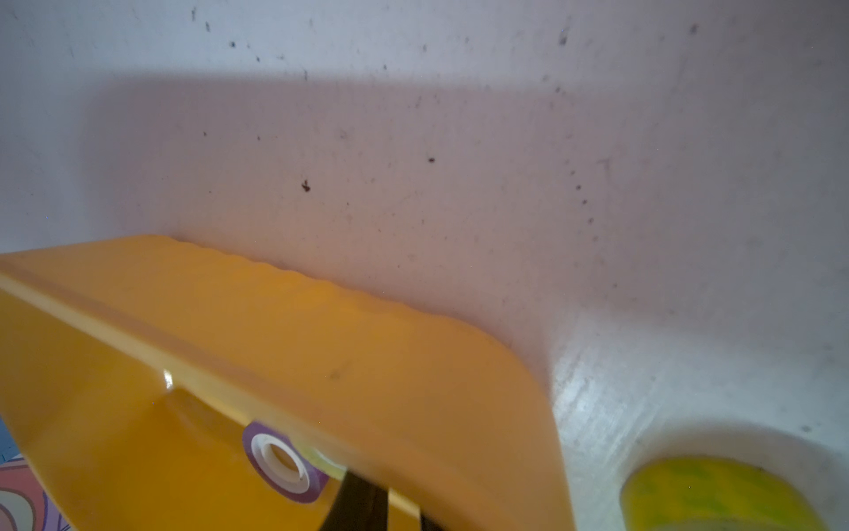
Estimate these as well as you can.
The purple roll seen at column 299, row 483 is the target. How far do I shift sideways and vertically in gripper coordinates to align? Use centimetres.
6.5 centimetres to the left, 9.0 centimetres down
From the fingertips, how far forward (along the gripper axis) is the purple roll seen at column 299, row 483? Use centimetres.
around 3.5 centimetres
